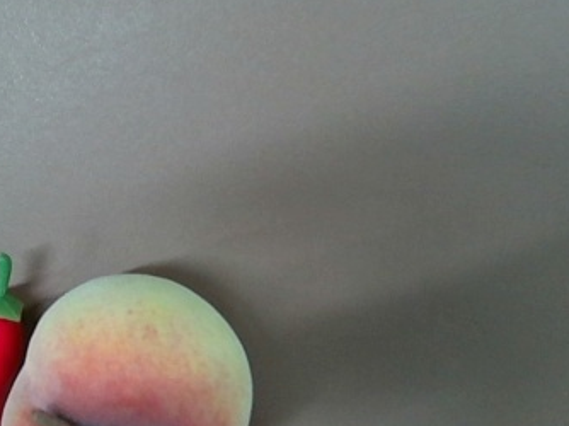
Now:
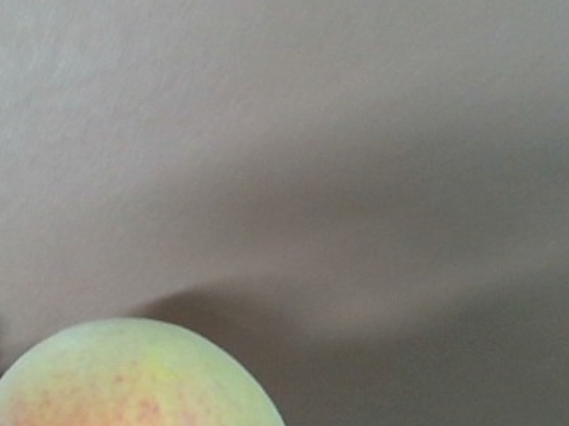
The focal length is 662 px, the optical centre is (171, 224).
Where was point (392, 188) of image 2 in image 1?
[381, 132]
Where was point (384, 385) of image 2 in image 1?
[373, 301]
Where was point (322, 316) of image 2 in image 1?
[322, 242]
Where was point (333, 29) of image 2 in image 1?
out of view
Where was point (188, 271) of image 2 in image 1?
[208, 205]
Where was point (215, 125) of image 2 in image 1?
[231, 79]
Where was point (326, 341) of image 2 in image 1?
[325, 264]
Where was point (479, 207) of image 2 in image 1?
[455, 148]
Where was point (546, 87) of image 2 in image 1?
[511, 46]
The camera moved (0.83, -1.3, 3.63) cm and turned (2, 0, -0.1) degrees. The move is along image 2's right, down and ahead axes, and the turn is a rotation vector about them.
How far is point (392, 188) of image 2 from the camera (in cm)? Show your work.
Same point in image 1: (381, 132)
Lens distortion: small
Without the rotation = (381, 132) rotated by (-2, 0, 0.1) degrees = (380, 156)
Disparity in y = 156 - 188 = -32 px
Pixels from centre = 156 - 224 = -68 px
Depth = (focal length × move down - pixels from centre × move ahead) / disparity = (662 × (-1.3) - (-68) × 3.63) / (-32) = (-860.6 - (-246.84)) / (-32) = -613.76 / (-32) = 19.2 cm
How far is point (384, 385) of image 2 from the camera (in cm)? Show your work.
Same point in image 1: (373, 301)
Lens distortion: small
Without the rotation = (373, 301) rotated by (-2, 0, 0.1) degrees = (374, 325)
Disparity in y = 325 - 385 = -60 px
Pixels from centre = 325 - 224 = 101 px
Depth = (focal length × move down - pixels from centre × move ahead) / disparity = (662 × (-1.3) - 101 × 3.63) / (-60) = (-860.6 - 366.63) / (-60) = -1227.23 / (-60) = 20.5 cm
